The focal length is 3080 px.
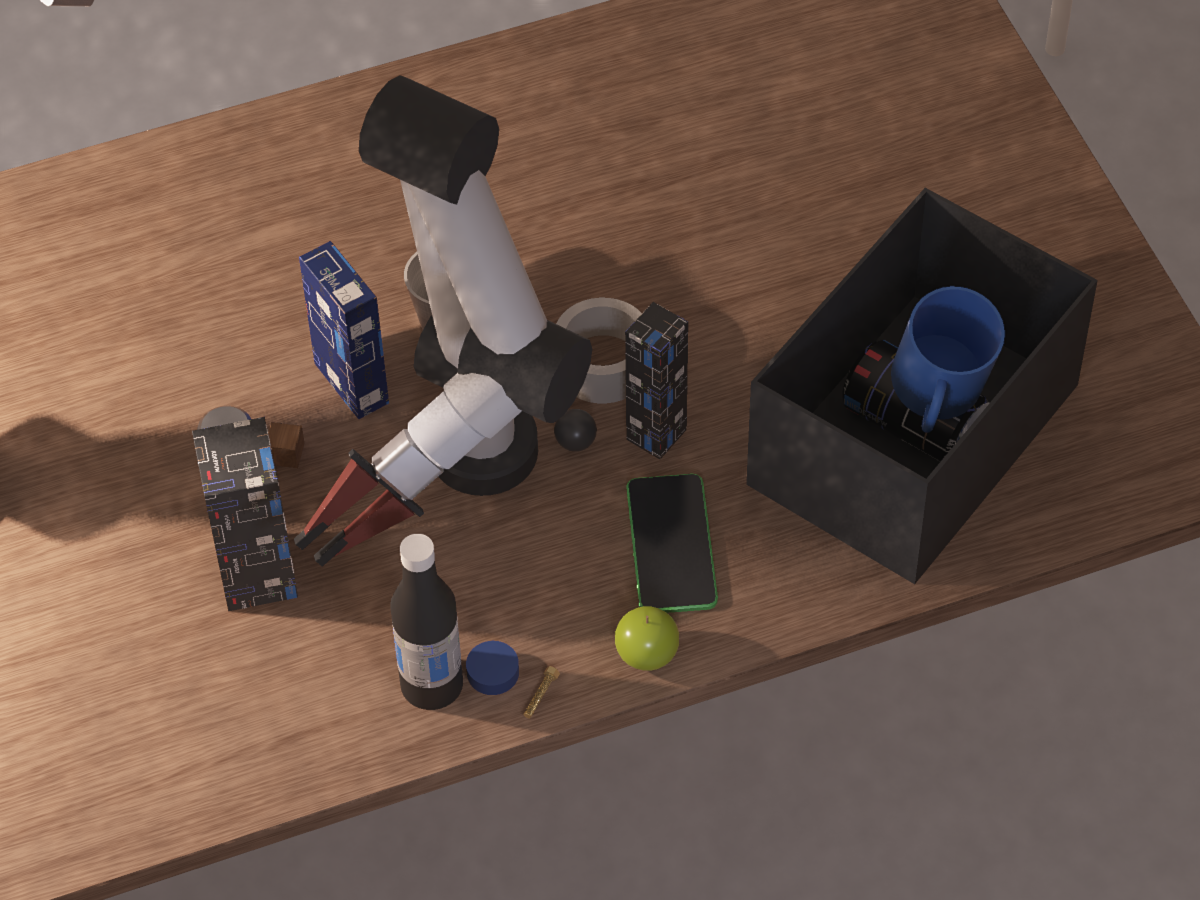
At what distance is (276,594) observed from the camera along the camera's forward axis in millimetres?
2976

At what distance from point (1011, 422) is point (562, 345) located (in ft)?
1.697

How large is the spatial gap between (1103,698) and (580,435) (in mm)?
1004

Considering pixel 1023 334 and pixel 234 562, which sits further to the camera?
pixel 1023 334

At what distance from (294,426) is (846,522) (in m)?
0.558

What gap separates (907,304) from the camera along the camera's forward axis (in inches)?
125.43

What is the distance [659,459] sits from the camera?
10.103 ft

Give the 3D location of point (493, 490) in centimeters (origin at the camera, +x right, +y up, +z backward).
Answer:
(-10.5, -4.0, -304.6)

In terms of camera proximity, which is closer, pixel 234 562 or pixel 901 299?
pixel 234 562

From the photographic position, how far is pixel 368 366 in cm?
305.7

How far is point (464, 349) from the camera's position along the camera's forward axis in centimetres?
272.9

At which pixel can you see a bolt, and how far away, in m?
(539, 694), 2.910 m

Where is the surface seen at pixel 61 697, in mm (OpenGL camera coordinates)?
(-512, -235, -2927)

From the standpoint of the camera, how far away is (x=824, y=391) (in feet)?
10.183

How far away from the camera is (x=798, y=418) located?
291.3 cm

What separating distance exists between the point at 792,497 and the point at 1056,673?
0.881m

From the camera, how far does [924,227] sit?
3099 millimetres

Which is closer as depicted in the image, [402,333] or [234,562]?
[234,562]
